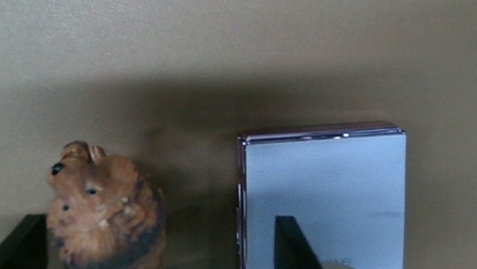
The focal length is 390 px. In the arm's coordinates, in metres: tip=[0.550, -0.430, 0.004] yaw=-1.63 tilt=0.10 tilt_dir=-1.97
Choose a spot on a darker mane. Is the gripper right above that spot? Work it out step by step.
Darker mane: pixel (108, 265)
Where the gripper would land: (161, 225)
Error right in the image ≈ -0.017 m
Error up in the image ≈ 0.015 m (measured in the arm's xy plane; from this camera angle, the point appears below the landing spot)
Image right, in the arm's axes = (cos(yaw), sin(yaw)) = (cos(-1.63), sin(-1.63)) = (-0.059, -0.998)
Image up, in the arm's axes = (-sin(yaw), cos(yaw)) = (0.998, -0.059)
Move = error right * image right + error up * image up = -0.017 * (-0.059, -0.998) + 0.015 * (0.998, -0.059) = (0.016, 0.016) m
New position = tip + move = (0.550, -0.430) + (0.016, 0.016) = (0.566, -0.414) m
Length of the move = sqrt(0.016^2 + 0.016^2) = 0.023 m
Lined up (within 0.02 m)? 0.023 >= 0.02, so no
